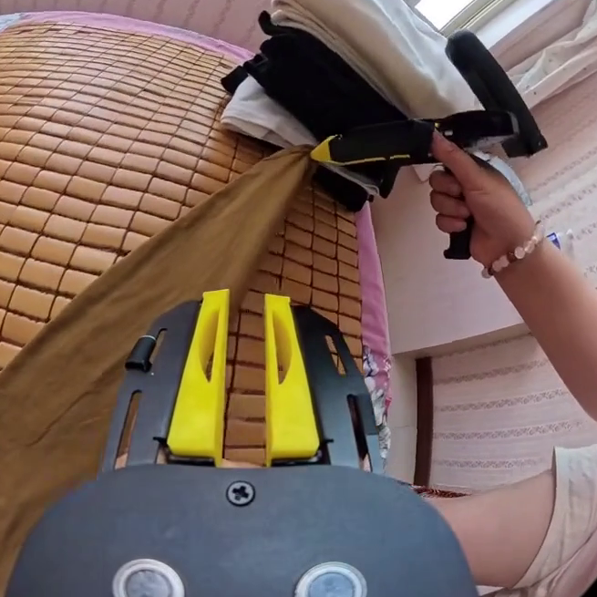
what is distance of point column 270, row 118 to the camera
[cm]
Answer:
31.5 centimeters from the camera.
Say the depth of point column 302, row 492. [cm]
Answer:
Its depth is about 4.8 centimeters.
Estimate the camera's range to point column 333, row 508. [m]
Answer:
That's 0.045 meters.
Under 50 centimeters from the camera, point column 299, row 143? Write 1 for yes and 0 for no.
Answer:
1
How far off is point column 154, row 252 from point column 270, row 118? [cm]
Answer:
Best guess: 26.1 centimeters.
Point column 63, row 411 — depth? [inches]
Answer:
5.4 inches, roughly.
